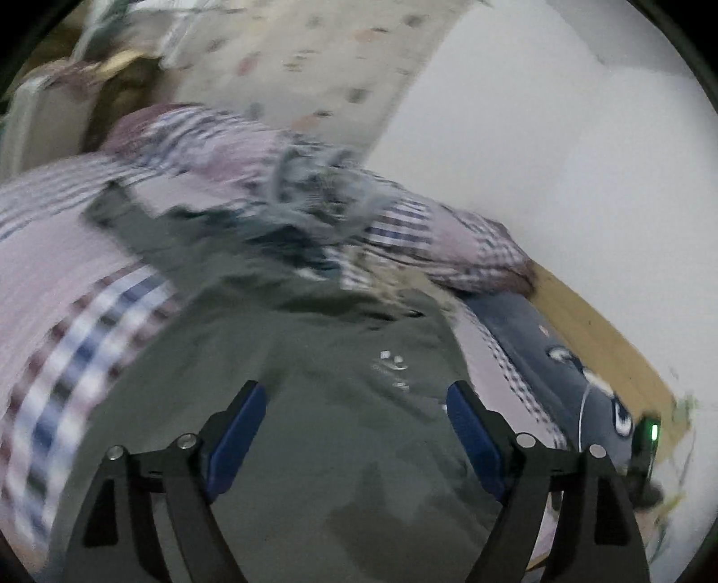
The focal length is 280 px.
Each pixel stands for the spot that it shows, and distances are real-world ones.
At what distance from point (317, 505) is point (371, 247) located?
85.0cm

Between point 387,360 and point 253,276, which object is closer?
point 253,276

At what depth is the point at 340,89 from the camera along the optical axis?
39.71 inches

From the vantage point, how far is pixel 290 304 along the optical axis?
41.3 cm

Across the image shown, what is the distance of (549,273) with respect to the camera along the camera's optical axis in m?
1.166

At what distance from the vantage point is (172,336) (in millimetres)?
245

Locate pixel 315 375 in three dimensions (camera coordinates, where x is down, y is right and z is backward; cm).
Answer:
(7.3, -4.3, -30.4)

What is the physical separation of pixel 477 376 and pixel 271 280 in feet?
1.767

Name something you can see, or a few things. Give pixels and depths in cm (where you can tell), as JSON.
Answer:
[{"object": "dark green shirt", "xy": [340, 404], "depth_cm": 29.6}, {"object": "wooden headboard", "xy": [597, 327]}]

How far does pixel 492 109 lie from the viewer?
108.8cm

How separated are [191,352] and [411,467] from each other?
26.6cm

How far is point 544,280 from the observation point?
1.181 meters

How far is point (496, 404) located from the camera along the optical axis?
1.892 ft

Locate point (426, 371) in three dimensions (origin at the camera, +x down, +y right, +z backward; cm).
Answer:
(11.0, 13.4, -48.5)

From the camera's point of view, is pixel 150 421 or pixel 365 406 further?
pixel 365 406

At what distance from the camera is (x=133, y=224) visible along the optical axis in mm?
308

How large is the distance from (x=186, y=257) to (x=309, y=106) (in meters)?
1.143

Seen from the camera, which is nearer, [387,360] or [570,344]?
[387,360]
